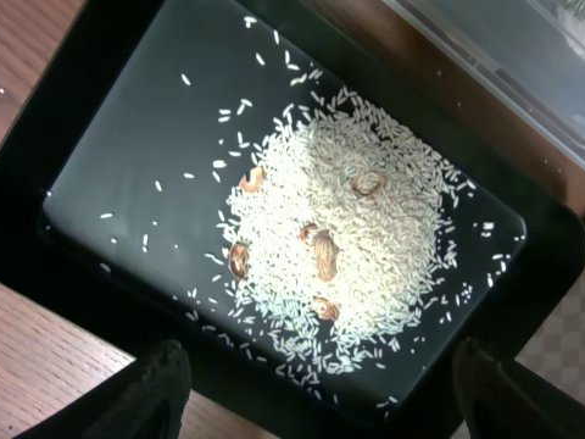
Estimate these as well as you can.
gripper tip distance to the shallow black tray at pixel (11, 251) - 19 centimetres.
